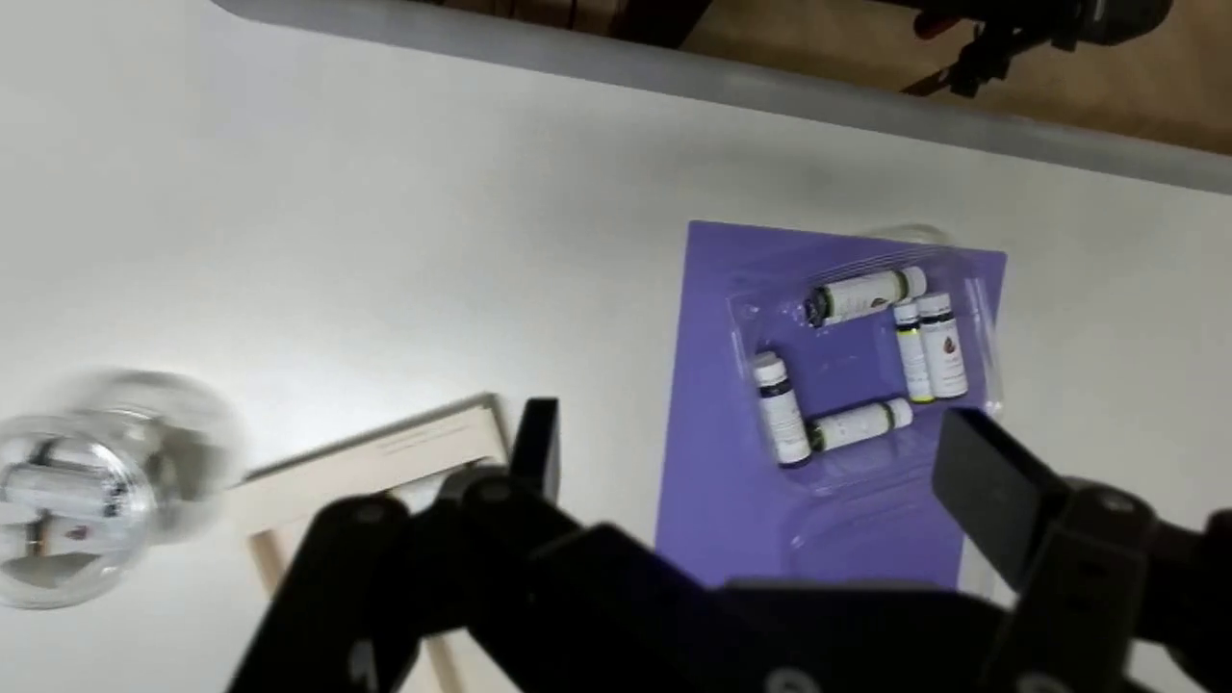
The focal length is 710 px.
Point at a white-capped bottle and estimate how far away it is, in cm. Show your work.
Location: (905, 309)
Edge pixels: (903, 303), (921, 402)
Apparent size = sqrt((921 - 903)^2 + (402 - 303)^2) = 101 px
True size ≈ 8.1 cm
Depth = focal length * true size / apparent size = 710 * 8.1 / 101 = 56.9 cm
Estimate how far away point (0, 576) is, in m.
0.435
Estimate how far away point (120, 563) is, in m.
0.448
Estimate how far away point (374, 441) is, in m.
0.485
